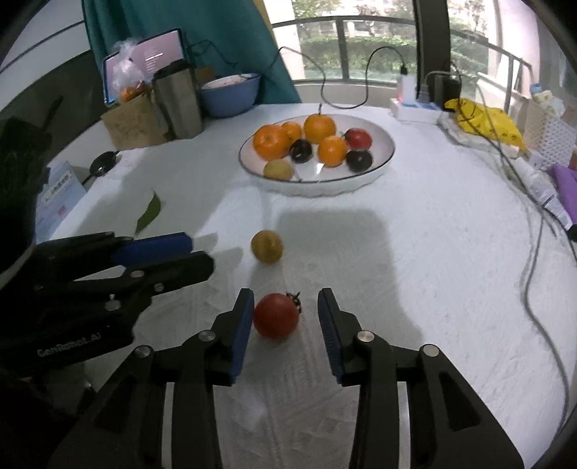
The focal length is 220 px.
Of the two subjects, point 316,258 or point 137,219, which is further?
point 137,219

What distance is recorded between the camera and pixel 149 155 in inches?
15.33

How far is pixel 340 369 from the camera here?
6.3 cm

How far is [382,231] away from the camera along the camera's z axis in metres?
0.172

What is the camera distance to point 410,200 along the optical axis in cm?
18.9

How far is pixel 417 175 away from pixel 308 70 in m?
1.951

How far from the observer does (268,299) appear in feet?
0.404

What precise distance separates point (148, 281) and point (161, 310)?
8.2cm

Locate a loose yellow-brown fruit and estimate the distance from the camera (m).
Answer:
[267,246], 0.162 m

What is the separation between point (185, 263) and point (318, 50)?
203.5 centimetres

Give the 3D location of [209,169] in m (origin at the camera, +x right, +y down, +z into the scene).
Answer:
(-0.108, -0.092, 0.286)

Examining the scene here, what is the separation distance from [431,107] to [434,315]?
38.7 cm

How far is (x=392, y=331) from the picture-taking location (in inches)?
4.73

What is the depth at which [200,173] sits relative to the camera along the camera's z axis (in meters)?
0.285

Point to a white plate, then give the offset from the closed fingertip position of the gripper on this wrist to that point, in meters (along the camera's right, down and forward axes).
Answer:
(375, 170), offset (0.079, -0.097, 0.055)

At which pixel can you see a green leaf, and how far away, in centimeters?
(149, 215), 24.0 centimeters

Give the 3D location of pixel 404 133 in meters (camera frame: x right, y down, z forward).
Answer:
(0.183, -0.159, 0.284)

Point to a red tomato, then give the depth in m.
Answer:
(276, 316), 0.118 m

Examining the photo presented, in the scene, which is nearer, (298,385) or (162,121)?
(298,385)

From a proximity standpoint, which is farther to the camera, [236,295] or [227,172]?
[227,172]

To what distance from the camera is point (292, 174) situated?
22.7 centimetres
